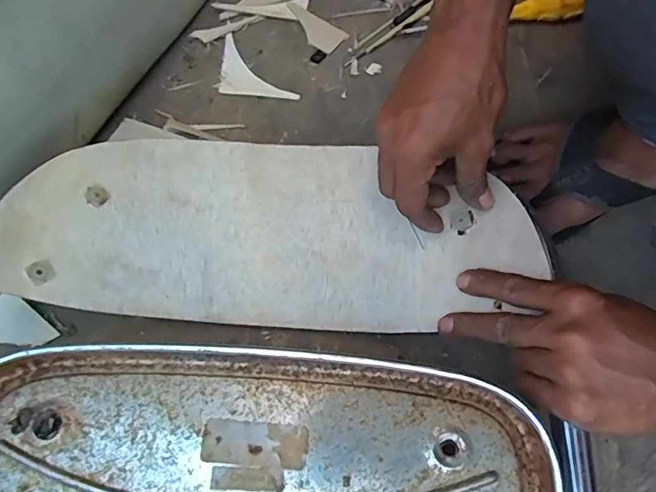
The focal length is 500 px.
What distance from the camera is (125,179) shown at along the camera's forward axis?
0.419m

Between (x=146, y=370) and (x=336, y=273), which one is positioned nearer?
(x=146, y=370)

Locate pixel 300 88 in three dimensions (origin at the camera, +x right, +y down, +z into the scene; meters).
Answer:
(-0.029, -0.170, 0.543)

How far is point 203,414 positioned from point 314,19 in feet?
1.513

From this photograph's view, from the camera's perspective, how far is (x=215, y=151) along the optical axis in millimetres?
443

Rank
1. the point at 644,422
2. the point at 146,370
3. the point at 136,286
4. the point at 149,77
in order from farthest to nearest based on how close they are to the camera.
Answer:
the point at 149,77, the point at 136,286, the point at 146,370, the point at 644,422

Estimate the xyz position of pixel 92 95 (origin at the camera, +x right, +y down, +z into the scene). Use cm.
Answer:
(-21.7, -13.9, 46.7)

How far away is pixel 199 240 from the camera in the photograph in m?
0.423

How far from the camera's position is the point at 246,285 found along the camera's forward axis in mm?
419

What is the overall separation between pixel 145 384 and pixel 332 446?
130mm

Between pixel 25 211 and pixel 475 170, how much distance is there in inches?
13.12

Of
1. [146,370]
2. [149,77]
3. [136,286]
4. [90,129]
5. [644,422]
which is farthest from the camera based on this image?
[149,77]

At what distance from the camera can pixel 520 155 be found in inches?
18.43

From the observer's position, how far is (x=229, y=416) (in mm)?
325

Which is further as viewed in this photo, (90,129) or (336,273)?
(90,129)

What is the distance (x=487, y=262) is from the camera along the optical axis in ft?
1.228

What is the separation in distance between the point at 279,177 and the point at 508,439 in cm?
27.1

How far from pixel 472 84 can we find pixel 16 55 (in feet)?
1.109

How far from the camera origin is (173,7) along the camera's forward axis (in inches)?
21.56

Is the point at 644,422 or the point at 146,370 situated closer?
the point at 644,422

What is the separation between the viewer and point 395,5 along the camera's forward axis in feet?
1.947

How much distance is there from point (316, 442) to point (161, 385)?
0.359 feet

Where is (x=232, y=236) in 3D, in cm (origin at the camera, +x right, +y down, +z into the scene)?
(-8.1, -0.8, 42.8)
